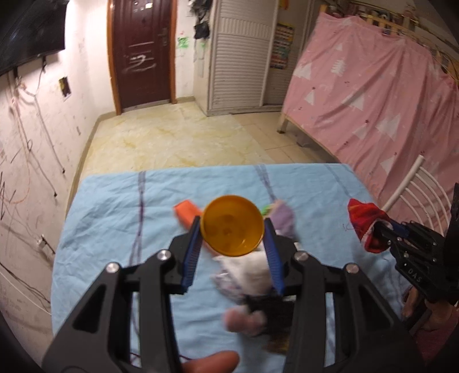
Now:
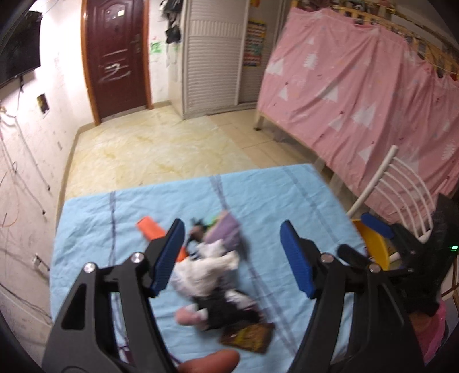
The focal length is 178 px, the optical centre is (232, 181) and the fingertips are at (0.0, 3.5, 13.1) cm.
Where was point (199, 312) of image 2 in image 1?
[255, 315]
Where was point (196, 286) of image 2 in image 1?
[253, 284]
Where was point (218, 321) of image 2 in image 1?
[277, 326]
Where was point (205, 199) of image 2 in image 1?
[252, 187]
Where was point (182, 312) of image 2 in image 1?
[231, 316]
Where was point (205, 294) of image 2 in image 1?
[262, 293]
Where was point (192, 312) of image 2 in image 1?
[245, 315]
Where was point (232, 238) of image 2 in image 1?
[287, 229]
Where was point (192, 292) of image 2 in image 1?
[247, 291]
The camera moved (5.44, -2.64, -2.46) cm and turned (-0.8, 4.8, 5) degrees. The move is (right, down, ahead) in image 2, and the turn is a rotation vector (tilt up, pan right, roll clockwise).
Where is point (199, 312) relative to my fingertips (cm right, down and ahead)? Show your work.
Match in image 1: (255, 315)
Lens distortion: too large to triangulate
Depth ≈ 14.8 cm
Right of the camera ≈ -3.4 cm
Down from the camera ≈ 14.0 cm
From the fingertips = (right, down, depth) − fingertips = (-3.4, 14.0, 14.8) − (0.0, 3.5, 13.1) = (-3.4, 10.5, 1.7) cm
Would the fingertips close on that exact spot? no
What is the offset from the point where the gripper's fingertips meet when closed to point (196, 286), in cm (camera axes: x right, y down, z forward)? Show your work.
Match in image 1: (253, 284)
Lens distortion: too large to triangulate
Depth ≈ 16.5 cm
Right of the camera ≈ -3.9 cm
Down from the camera ≈ 11.4 cm
From the fingertips = (right, down, depth) − fingertips = (-3.9, 11.4, 16.5) − (0.0, 3.5, 13.1) = (-3.9, 7.9, 3.4) cm
Would the fingertips close on that exact spot? no
